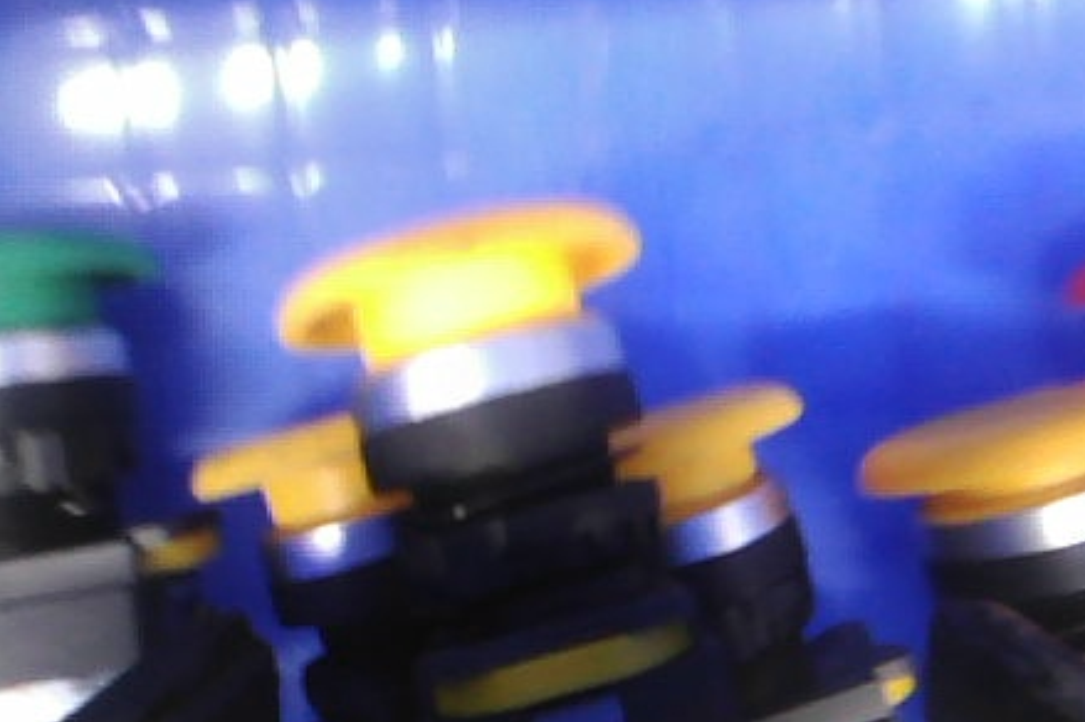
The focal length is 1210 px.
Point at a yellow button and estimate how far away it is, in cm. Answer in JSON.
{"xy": [493, 270], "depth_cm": 11.7}
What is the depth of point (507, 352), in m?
0.116
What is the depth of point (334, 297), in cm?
11.7
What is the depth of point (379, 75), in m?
0.178
